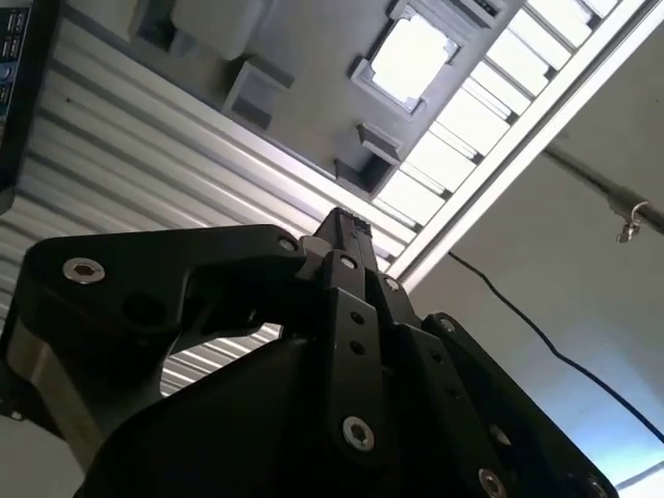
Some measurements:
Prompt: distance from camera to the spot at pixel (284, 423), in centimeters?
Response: Maybe 6.9 centimeters.

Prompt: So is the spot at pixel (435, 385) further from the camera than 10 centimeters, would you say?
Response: no

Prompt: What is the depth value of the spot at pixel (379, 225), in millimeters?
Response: Close to 376 millimeters.

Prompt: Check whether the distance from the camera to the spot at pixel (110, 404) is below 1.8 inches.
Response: no

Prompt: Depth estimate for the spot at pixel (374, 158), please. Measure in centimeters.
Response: Depth: 33.3 centimeters.

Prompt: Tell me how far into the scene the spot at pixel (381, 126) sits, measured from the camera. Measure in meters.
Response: Maybe 0.320 meters.

